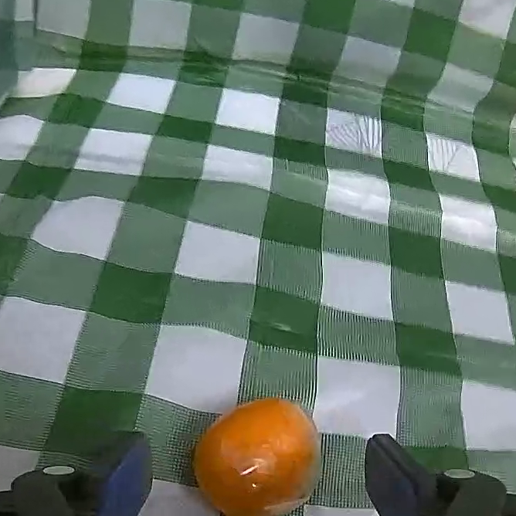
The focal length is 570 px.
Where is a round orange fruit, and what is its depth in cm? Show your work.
Position in the image: (258, 458)
Endpoints: (230, 412), (289, 512)
Span in pixels = √((289 - 230)² + (512 - 412)²) = 116 px
Actual span ≈ 3.4 cm
Depth = focal length · actual span / span in pixels = 570 · 3.4 / 116 = 16.7 cm
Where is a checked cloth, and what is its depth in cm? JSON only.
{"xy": [480, 130], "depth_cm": 33.0}
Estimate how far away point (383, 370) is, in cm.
21.6
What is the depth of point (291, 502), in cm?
16.0
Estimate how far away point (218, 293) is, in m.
0.22
